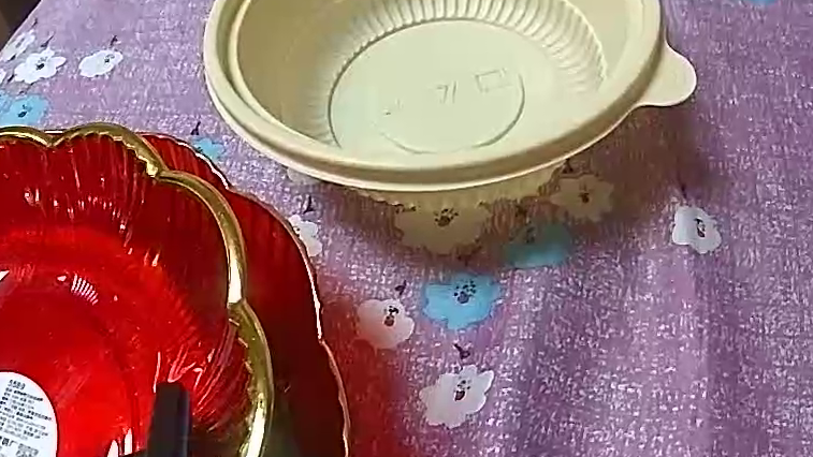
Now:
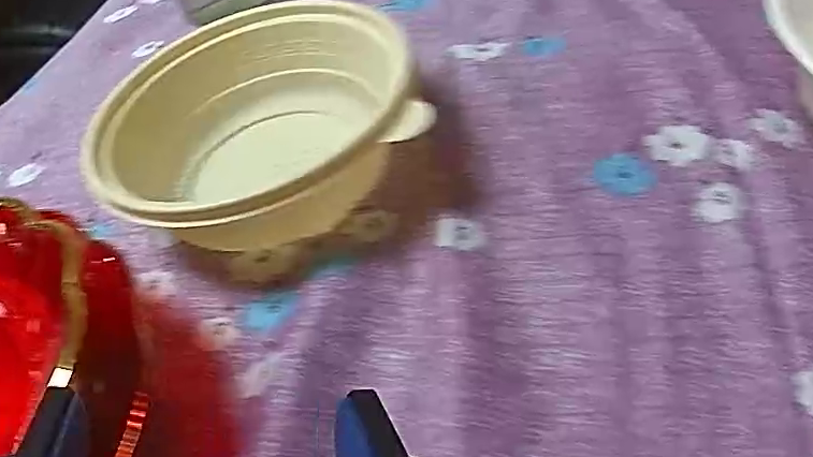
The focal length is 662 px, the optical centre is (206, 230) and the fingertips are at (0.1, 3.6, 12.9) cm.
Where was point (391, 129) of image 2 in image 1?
[647, 88]
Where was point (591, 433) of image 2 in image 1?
out of view
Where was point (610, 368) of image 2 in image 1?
out of view
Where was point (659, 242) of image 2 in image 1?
out of view
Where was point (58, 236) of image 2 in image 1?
[204, 207]
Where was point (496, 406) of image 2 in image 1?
out of view
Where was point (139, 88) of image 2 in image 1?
out of view
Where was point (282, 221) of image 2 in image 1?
[498, 187]
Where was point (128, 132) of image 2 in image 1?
[253, 23]
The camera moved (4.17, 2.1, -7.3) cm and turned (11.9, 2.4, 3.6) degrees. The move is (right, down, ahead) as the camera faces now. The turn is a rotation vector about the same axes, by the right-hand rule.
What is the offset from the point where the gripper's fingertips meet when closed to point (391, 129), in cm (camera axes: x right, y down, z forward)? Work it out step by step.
In image 1: (647, 88)
Lens distortion: too large to triangulate
Depth ≈ 22.2 cm
Right of the camera ≈ 6.4 cm
Down from the camera ≈ -3.5 cm
Offset = (right, down, depth) - fingertips = (6.4, -3.5, 22.2) - (0.1, 3.6, 12.9) = (6.3, -7.1, 9.3) cm
Is that point where the fingertips would close? no
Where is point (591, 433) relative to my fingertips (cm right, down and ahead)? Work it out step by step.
In image 1: out of view, so can't triangulate
Depth ≈ 16.0 cm
Right of the camera ≈ 11.1 cm
Down from the camera ≈ 5.9 cm
Offset = (right, down, depth) - fingertips = (11.1, 5.9, 16.0) - (0.1, 3.6, 12.9) = (11.0, 2.3, 3.1) cm
Is that point where the fingertips would close? no
